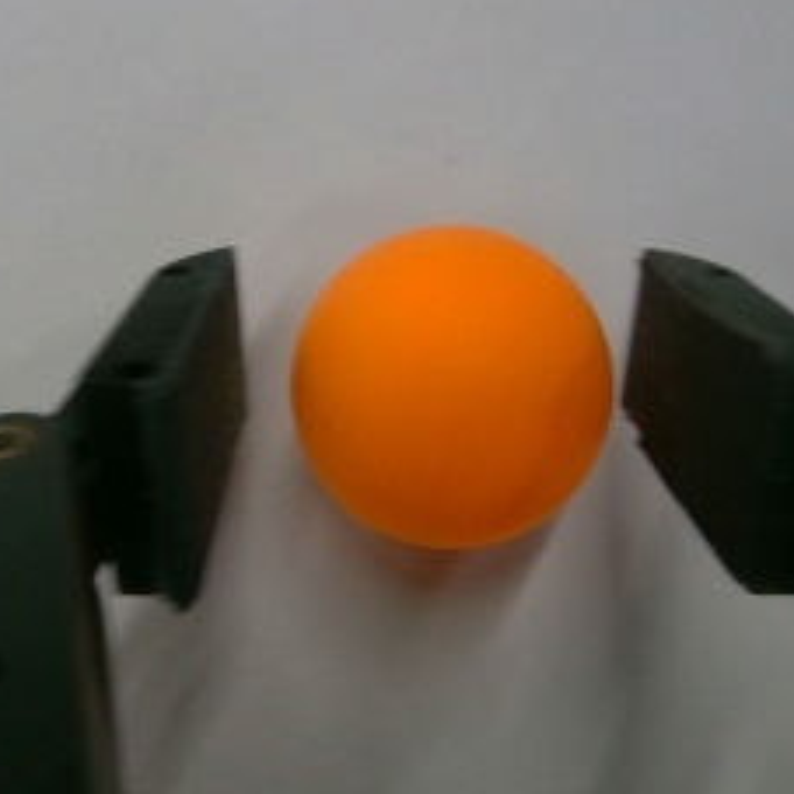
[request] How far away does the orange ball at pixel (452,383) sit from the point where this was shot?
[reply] The range from the camera to the orange ball at pixel (452,383) is 0.078 m.
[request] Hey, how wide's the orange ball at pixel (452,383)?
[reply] The estimated width of the orange ball at pixel (452,383) is 0.035 m.
